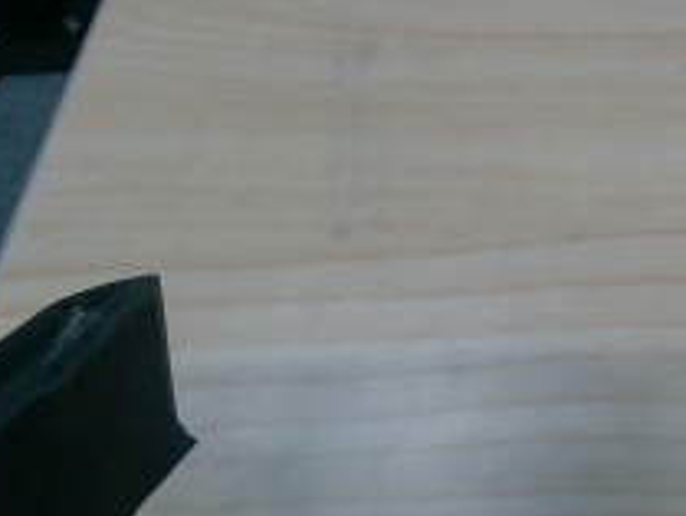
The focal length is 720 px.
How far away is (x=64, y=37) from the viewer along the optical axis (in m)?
1.281

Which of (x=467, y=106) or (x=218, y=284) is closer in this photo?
(x=218, y=284)

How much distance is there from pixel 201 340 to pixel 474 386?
2.34 inches

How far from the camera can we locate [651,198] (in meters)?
0.163

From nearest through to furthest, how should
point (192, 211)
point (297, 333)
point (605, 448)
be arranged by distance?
point (605, 448)
point (297, 333)
point (192, 211)

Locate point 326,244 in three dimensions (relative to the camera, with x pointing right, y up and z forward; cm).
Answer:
(-0.3, 0.3, 16.9)

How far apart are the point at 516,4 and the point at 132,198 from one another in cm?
12.5

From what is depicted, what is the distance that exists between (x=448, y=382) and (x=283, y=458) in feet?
0.116

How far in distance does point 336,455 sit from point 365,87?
0.106m

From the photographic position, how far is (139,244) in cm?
17.7

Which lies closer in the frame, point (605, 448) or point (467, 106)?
point (605, 448)

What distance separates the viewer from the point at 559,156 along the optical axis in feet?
0.576

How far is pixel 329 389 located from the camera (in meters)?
0.146

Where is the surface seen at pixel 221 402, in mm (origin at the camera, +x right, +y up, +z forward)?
(-24, -29, 149)

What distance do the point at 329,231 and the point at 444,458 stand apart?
0.062m

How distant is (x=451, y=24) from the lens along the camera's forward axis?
0.213 m

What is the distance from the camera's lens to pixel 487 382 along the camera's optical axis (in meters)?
0.142

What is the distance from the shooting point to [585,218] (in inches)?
6.40

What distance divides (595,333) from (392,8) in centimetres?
12.6

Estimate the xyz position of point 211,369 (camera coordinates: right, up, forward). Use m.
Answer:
(-0.027, -0.023, 0.153)

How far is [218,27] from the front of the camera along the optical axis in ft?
0.741

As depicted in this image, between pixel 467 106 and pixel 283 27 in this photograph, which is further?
pixel 283 27

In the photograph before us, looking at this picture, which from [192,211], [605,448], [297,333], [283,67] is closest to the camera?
[605,448]
